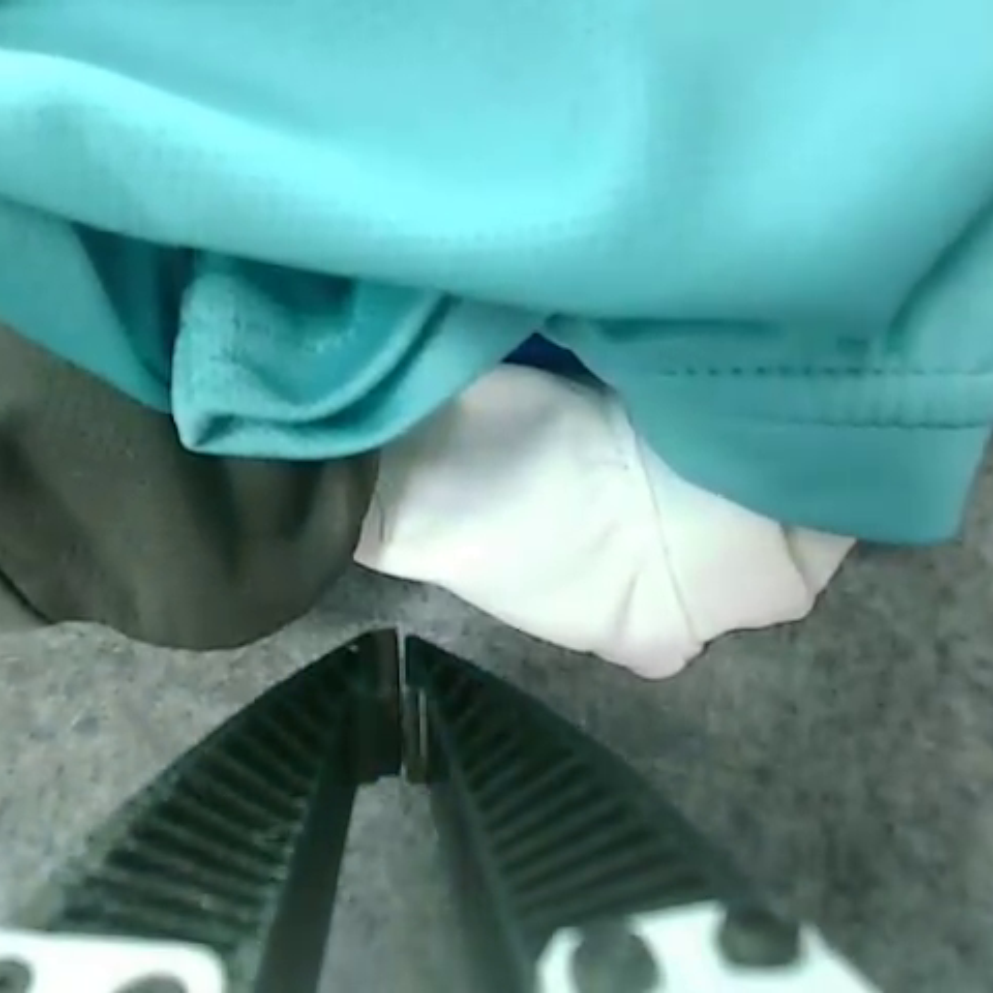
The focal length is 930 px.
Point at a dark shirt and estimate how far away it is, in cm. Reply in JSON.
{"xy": [102, 516], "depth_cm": 11.6}
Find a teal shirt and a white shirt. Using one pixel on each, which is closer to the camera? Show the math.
Teal shirt: at (514, 189), depth: about 8.1 cm
White shirt: at (590, 547), depth: about 14.7 cm
Comparison: 8.1 < 14.7
Answer: teal shirt
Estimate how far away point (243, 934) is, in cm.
7.9
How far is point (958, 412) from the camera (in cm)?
13.1
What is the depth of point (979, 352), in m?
0.127
